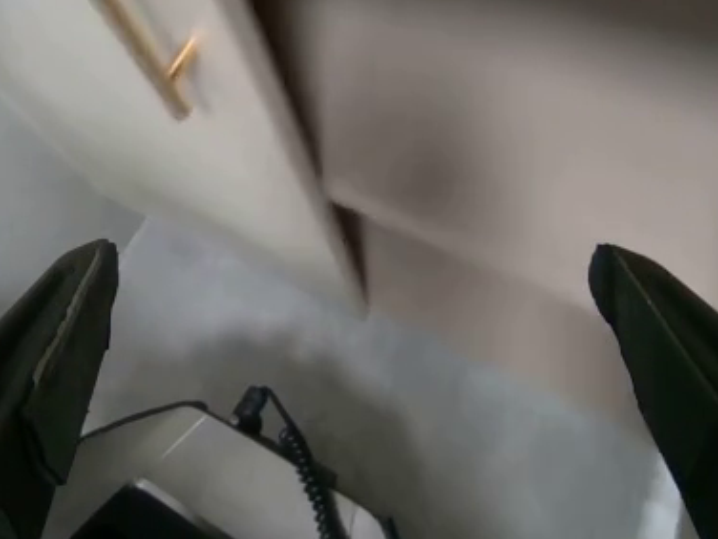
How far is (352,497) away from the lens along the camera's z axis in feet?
2.556

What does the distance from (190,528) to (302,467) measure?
0.499ft

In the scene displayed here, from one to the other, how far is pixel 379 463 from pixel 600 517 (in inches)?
10.07

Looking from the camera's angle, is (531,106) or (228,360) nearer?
(531,106)

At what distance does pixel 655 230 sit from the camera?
1.473ft

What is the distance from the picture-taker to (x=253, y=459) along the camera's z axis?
82.6 cm

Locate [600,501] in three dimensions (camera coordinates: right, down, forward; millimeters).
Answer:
(268, 259, 713)

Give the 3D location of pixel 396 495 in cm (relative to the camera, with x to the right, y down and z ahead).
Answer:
(4.4, 27.8, 76.7)

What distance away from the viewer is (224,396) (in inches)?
34.06

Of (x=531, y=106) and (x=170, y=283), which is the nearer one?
(x=531, y=106)

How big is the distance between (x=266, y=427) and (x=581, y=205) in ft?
1.740

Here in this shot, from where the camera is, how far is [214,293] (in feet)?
2.996

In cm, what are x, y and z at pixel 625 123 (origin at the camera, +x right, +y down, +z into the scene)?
(19.6, -10.8, 47.9)

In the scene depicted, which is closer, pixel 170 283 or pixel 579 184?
pixel 579 184

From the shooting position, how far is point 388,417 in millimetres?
801

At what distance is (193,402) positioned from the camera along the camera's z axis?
0.833 metres

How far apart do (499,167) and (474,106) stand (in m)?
0.053

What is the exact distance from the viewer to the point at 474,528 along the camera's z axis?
734 millimetres

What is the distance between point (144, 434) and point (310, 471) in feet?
0.743

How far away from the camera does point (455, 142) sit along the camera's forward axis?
49.4 cm

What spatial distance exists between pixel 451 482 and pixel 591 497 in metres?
0.154
